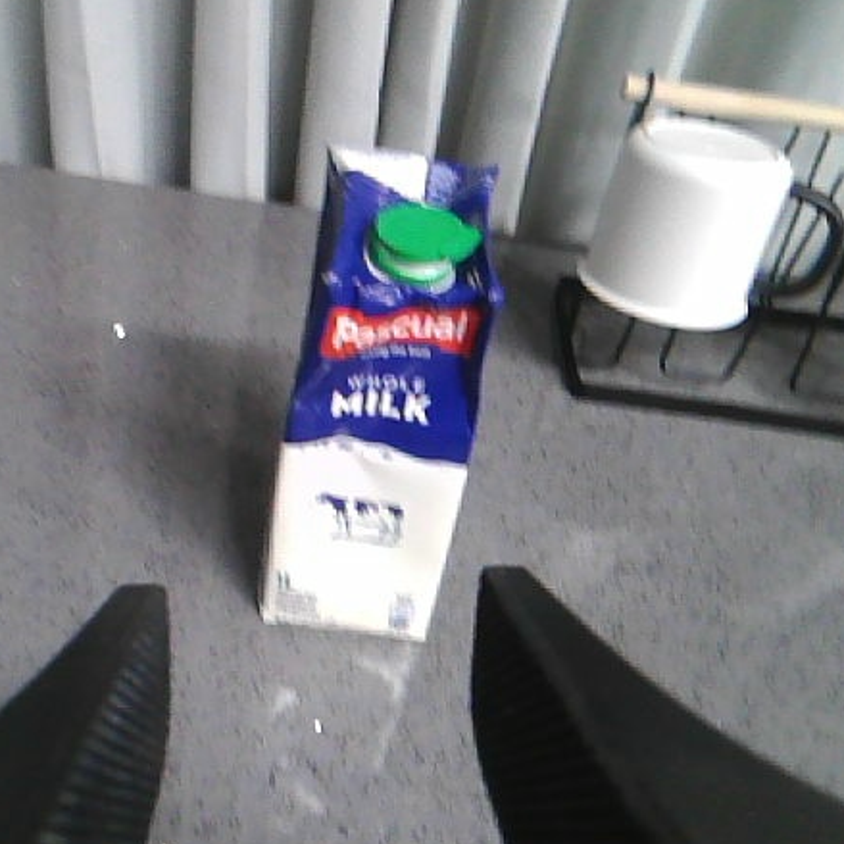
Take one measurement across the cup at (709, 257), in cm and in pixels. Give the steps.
Actual size ≈ 10.7 cm
Edges: (684, 326), (754, 135)
Size in the image = √((754 - 684)² + (326 - 135)²) = 203 px
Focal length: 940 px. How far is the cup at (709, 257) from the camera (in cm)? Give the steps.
Depth = focal length × actual size / size in the image = 940 × 10.7 / 203 = 49.5 cm
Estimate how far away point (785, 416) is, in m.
0.583
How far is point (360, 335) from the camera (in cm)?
31.9
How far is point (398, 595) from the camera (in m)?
0.405
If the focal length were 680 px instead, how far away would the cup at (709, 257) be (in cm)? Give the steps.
Depth = focal length × actual size / size in the image = 680 × 10.7 / 203 = 35.8 cm
